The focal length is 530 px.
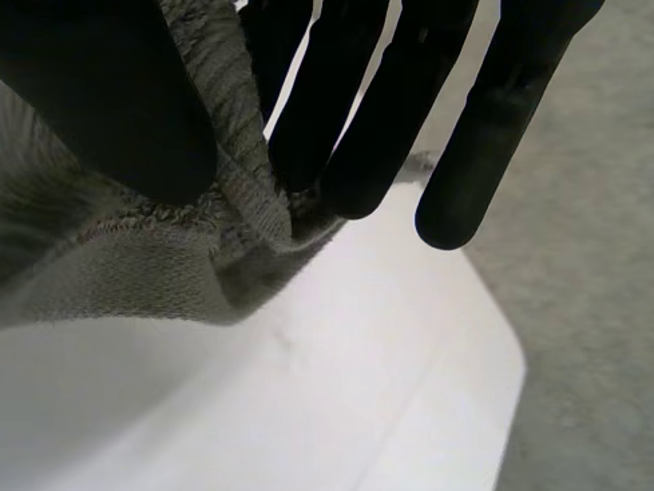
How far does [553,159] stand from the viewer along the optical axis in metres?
0.626

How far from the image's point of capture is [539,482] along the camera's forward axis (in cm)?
77.8

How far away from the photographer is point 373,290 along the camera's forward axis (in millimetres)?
496

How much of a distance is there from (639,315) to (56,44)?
2.331 feet

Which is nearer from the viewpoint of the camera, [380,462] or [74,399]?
[74,399]

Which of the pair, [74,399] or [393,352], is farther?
[393,352]

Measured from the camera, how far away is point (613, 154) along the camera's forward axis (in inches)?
23.54

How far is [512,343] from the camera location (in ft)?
2.280

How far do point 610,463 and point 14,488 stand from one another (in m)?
0.732

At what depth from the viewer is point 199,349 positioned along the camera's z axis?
0.323 m

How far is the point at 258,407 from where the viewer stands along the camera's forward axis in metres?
0.336

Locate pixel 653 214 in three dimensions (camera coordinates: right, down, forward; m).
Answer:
(0.355, -0.034, 0.600)

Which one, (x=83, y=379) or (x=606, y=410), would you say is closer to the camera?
(x=83, y=379)

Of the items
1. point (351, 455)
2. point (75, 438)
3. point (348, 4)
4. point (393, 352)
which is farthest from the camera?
point (393, 352)

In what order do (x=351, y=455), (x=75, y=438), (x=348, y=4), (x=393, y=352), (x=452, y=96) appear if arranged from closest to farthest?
(x=348, y=4) < (x=75, y=438) < (x=351, y=455) < (x=393, y=352) < (x=452, y=96)

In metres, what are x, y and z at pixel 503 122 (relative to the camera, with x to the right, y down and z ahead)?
(0.041, -0.029, 0.124)

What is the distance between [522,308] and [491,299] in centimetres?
3.9

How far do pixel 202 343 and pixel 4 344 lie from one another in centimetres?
11.5

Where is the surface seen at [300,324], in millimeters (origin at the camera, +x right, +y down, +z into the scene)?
(-21, 59, 400)

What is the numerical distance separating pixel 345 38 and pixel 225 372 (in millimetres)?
247

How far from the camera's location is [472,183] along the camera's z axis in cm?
12.6

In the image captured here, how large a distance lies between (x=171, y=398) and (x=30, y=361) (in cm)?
8.0

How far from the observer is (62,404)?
0.248 m
